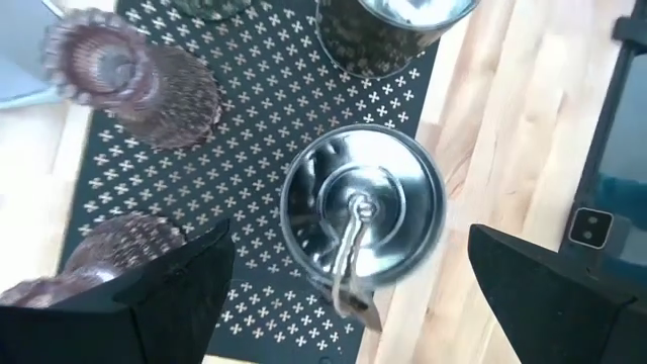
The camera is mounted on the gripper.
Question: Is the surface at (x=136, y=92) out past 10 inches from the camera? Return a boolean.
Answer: False

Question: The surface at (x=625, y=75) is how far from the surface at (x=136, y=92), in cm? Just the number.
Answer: 54.0

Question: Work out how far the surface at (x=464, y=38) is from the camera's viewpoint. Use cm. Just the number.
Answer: 37.9

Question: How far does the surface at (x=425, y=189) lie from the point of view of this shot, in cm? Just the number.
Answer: 15.3

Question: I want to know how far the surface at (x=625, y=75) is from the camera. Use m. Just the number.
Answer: 0.408

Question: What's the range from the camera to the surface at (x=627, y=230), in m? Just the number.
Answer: 0.361

